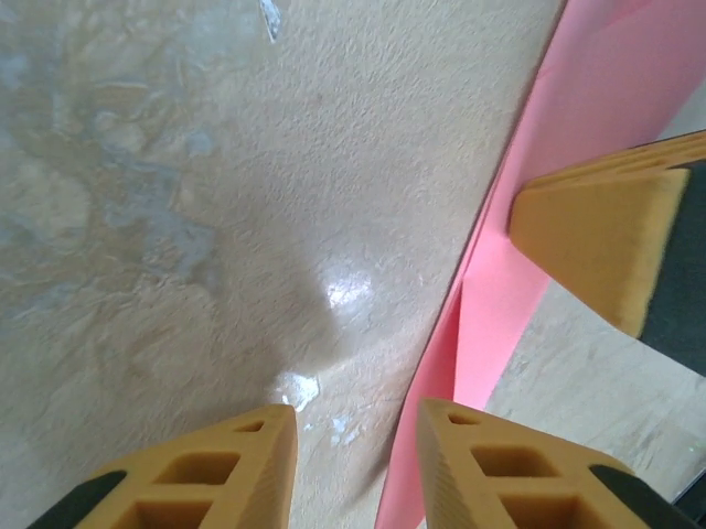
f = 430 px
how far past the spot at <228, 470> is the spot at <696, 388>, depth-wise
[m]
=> approx. 0.18 m
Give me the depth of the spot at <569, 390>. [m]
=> approx. 0.17 m
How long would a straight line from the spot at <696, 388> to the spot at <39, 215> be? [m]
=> approx. 0.33 m
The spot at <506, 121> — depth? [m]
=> approx. 0.11 m
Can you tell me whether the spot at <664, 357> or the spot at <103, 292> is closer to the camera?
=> the spot at <103, 292>
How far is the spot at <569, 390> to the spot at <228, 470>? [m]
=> approx. 0.15 m
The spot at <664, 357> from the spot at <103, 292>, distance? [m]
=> approx. 0.25 m
